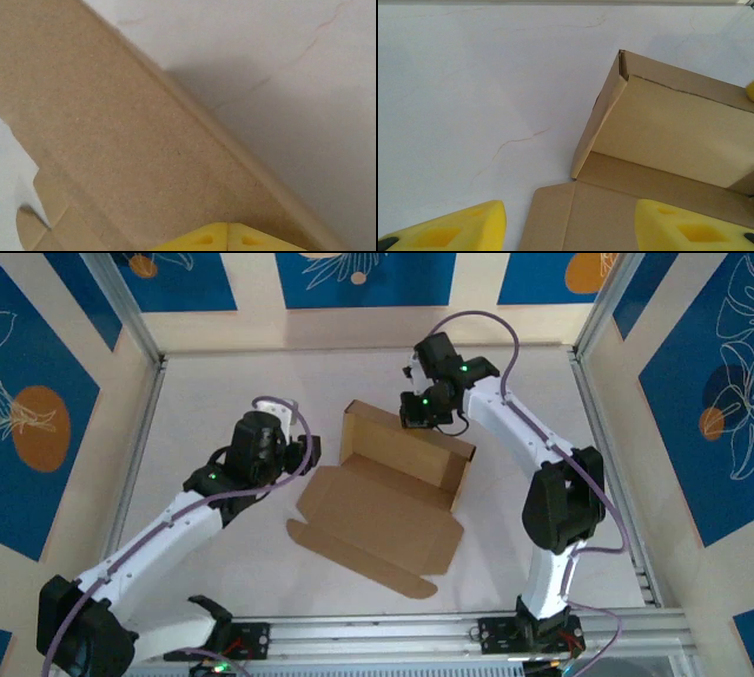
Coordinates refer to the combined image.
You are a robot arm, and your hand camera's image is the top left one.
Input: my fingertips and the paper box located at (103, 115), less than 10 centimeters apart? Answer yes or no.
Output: Yes
